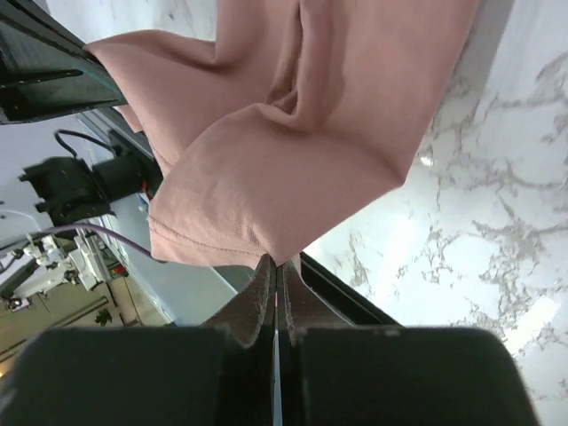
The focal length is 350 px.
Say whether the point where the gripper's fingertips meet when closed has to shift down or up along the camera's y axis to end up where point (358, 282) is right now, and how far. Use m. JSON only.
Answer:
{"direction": "down", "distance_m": 0.035}

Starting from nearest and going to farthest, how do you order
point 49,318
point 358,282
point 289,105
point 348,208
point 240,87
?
point 348,208 → point 289,105 → point 240,87 → point 358,282 → point 49,318

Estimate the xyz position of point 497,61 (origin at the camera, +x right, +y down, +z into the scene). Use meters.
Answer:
(0.093, -0.066, 0.148)

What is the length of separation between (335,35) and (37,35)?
0.555ft

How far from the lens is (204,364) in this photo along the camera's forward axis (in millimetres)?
32

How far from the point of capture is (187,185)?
0.526 feet

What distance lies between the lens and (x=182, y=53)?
0.709 feet

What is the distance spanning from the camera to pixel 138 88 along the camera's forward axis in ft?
0.651

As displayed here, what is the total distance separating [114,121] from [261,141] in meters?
0.492

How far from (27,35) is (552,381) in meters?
0.354

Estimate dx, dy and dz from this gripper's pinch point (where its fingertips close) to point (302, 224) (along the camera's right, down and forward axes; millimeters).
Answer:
(10, -16, -8)

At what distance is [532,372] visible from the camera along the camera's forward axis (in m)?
0.199

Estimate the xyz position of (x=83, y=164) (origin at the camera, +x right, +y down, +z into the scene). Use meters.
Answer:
(-0.286, -0.071, 0.496)

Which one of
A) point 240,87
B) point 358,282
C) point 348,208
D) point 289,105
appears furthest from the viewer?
point 358,282

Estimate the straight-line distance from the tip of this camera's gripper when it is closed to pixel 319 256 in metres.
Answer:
0.162

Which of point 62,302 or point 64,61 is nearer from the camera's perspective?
point 64,61

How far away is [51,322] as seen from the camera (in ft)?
13.083

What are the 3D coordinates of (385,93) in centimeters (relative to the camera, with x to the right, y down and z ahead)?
(4.8, -5.6, 16.1)

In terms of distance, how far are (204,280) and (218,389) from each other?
549 mm

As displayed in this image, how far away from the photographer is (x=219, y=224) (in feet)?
0.497

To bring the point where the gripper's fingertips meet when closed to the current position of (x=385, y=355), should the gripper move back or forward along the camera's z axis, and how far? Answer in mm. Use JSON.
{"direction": "back", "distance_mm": 116}

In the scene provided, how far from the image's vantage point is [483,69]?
0.504ft

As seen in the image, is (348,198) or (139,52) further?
(139,52)

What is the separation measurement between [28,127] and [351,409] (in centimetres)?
85.9

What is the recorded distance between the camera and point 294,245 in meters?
0.135

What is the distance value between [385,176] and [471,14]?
0.075 meters

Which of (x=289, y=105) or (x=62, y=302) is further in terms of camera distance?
(x=62, y=302)
